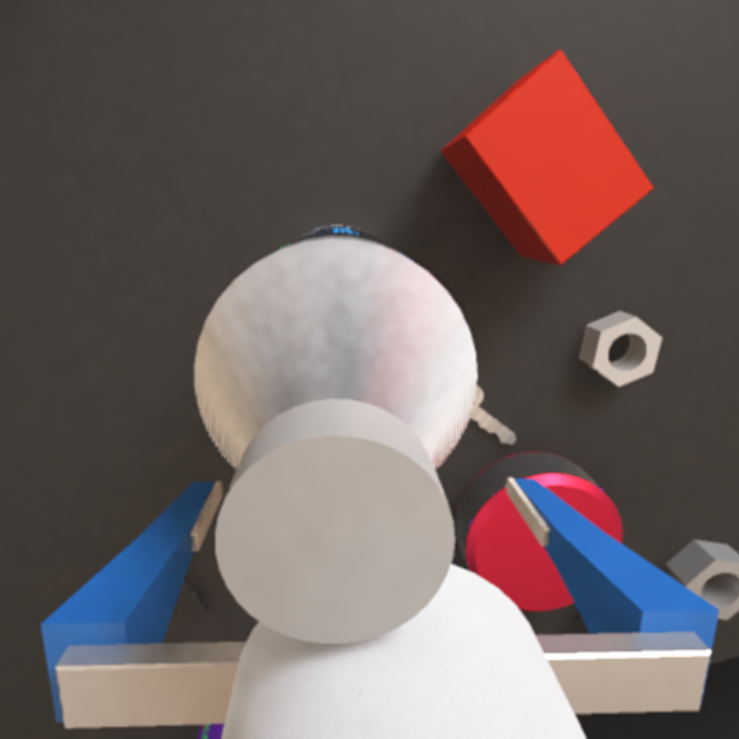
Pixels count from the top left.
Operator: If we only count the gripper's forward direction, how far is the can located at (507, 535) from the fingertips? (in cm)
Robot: 8.2 centimetres
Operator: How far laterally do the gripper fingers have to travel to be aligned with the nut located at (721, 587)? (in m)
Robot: 0.224 metres to the right
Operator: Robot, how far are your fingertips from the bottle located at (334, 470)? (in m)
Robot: 0.121 metres
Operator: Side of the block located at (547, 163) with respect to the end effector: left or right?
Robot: right
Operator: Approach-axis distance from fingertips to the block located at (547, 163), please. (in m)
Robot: 0.058 metres
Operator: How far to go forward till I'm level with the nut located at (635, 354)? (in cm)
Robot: 10.5 centimetres
